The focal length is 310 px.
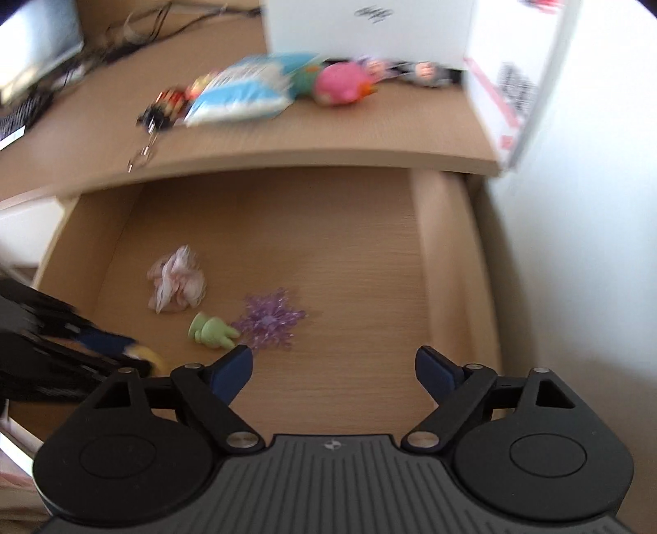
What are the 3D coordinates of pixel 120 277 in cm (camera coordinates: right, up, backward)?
(-23.4, 0.4, -27.7)

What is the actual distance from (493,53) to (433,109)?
8.2cm

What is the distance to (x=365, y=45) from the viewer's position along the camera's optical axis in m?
0.247

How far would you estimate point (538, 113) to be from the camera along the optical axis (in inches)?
6.06

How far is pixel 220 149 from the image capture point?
0.213 metres

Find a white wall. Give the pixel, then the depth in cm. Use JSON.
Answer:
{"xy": [595, 246], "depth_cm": 12.3}

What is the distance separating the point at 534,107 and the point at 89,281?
44.1cm

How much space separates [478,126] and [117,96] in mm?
474

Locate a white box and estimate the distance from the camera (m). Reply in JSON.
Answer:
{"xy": [369, 24], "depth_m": 0.227}

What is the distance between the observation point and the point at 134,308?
0.258 metres

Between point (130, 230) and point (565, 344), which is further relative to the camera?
point (130, 230)

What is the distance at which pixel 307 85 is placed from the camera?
0.228 m

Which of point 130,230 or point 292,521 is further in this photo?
point 130,230

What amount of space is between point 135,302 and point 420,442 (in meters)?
0.300

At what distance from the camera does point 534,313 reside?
191 mm

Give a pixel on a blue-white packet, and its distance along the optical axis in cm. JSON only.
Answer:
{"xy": [242, 95], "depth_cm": 19.3}

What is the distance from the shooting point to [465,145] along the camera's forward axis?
0.216 meters

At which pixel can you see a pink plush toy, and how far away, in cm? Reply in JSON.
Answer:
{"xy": [340, 82], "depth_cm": 21.3}

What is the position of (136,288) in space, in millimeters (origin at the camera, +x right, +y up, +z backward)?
(-203, -7, -269)

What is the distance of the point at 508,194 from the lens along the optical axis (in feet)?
0.710
